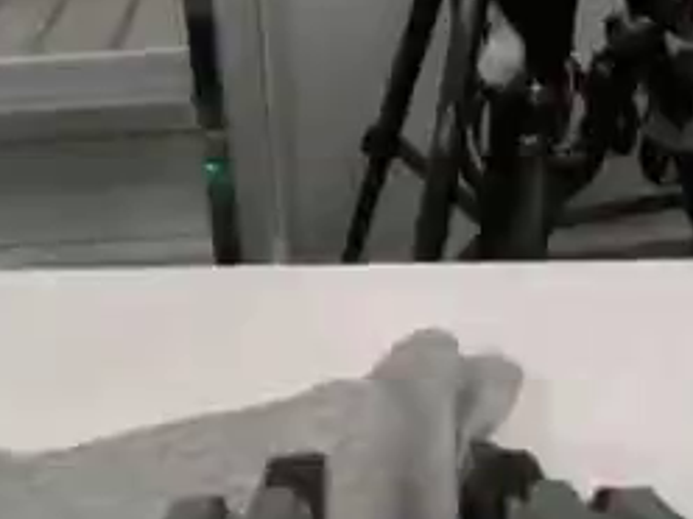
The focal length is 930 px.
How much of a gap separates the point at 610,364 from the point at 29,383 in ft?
0.44

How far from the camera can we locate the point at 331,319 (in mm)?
230

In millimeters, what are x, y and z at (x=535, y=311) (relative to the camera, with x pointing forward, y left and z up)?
(230, -47, -13)

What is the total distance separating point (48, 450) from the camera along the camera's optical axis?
200mm

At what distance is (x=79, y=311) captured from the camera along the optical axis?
0.771ft

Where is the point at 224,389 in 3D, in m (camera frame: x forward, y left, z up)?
(0.213, 0.028, -0.030)

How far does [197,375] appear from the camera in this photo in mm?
216

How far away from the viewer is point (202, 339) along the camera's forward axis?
0.23m

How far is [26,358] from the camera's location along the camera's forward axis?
0.22m

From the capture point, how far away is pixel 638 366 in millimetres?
213

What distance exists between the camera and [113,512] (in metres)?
0.19

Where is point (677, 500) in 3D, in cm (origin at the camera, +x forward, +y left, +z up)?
(18.4, -6.7, -4.9)

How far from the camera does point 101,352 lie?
22.3 centimetres
